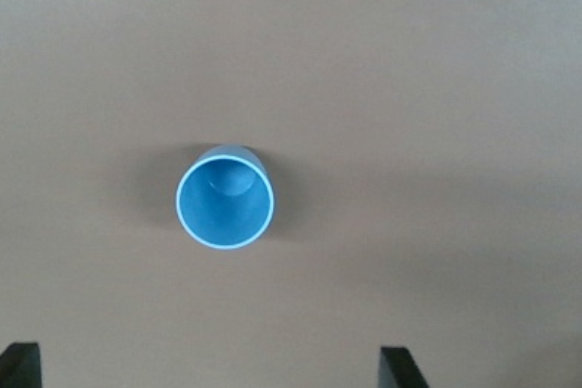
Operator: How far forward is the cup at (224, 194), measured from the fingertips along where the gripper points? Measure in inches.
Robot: 15.7 inches
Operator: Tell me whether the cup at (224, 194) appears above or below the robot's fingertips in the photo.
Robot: Above
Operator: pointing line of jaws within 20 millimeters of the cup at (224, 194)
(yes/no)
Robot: No
